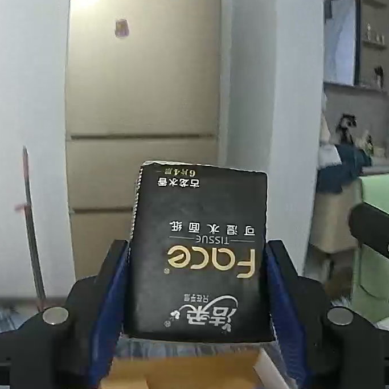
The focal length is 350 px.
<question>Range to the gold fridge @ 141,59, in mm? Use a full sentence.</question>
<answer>The depth of the gold fridge @ 141,59 is 1077 mm.</answer>
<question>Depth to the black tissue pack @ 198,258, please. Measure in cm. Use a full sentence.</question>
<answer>Measured from the camera, the black tissue pack @ 198,258 is 10.8 cm away.</answer>
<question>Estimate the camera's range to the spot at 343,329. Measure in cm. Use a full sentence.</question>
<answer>Looking through the camera, the spot at 343,329 is about 7.1 cm away.</answer>
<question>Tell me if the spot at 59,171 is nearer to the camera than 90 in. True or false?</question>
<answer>True.</answer>
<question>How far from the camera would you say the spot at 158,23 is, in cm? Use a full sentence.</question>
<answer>Seen from the camera, the spot at 158,23 lies at a depth of 106.0 cm.</answer>
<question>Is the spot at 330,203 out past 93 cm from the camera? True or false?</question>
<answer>True.</answer>
